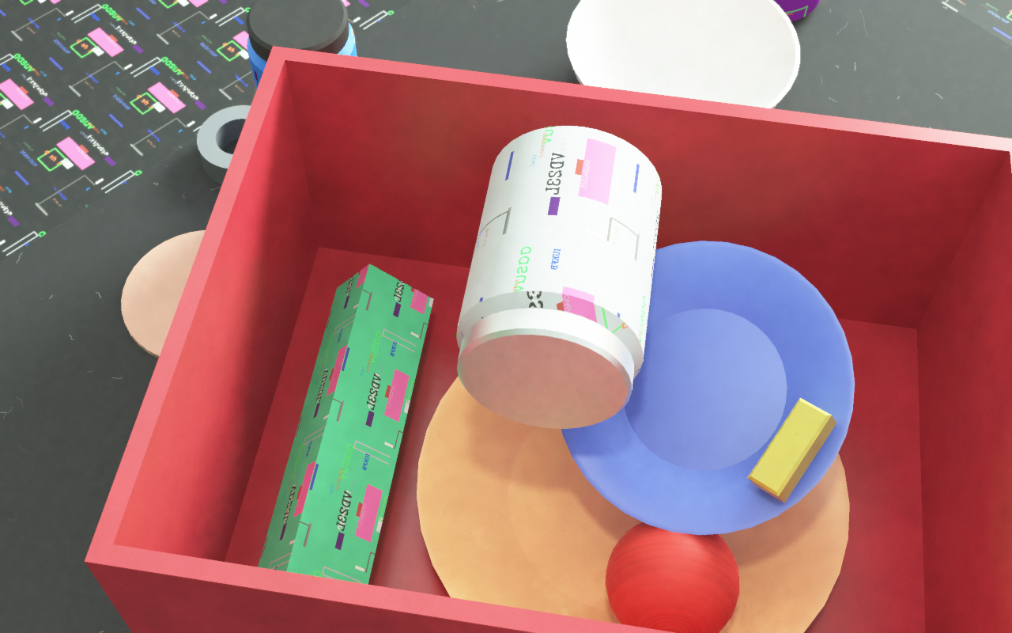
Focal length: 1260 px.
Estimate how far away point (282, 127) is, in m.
0.69
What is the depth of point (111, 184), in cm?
170.0
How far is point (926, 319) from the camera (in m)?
0.77
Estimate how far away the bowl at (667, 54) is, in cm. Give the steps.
True span ≈ 15.6 cm
Edges: (568, 54), (799, 54)
Span in the image = 799 - 568 = 231 px
Depth = focal length * true span / span in the image = 1260 * 15.6 / 231 = 85.1 cm
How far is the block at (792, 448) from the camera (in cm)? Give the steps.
True span ≈ 4.8 cm
Edges: (765, 491), (819, 408)
Span in the image = sqrt((819 - 765)^2 + (491 - 408)^2) = 99 px
Depth = focal length * true span / span in the image = 1260 * 4.8 / 99 = 61.1 cm
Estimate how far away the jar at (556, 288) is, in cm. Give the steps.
True span ≈ 14.7 cm
Edges: (540, 427), (575, 127)
Span in the image = sqrt((575 - 540)^2 + (427 - 127)^2) = 302 px
Depth = focal length * true span / span in the image = 1260 * 14.7 / 302 = 61.3 cm
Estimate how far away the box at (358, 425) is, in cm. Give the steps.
True span ≈ 5.7 cm
Edges: (302, 412), (401, 435)
Span in the image = sqrt((401 - 302)^2 + (435 - 412)^2) = 102 px
Depth = focal length * true span / span in the image = 1260 * 5.7 / 102 = 70.4 cm
